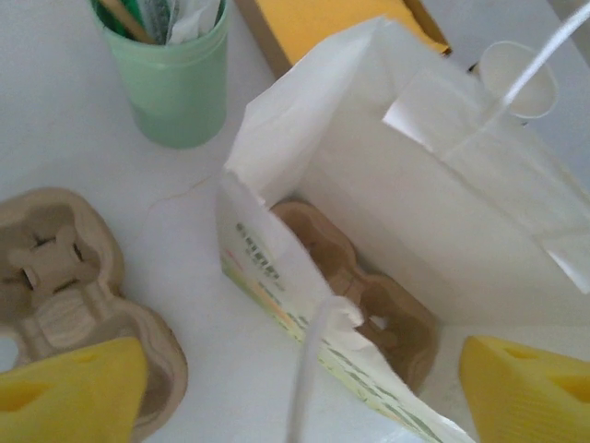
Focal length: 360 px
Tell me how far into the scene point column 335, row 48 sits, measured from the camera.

Roughly 16.3 cm

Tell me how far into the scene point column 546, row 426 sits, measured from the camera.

Roughly 6.3 cm

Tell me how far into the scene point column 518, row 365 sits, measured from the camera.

Roughly 7.2 cm

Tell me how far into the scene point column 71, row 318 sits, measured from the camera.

Roughly 26.9 cm

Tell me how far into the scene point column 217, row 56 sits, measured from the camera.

Roughly 30.3 cm

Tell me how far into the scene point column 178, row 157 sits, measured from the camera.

Roughly 40.3 cm

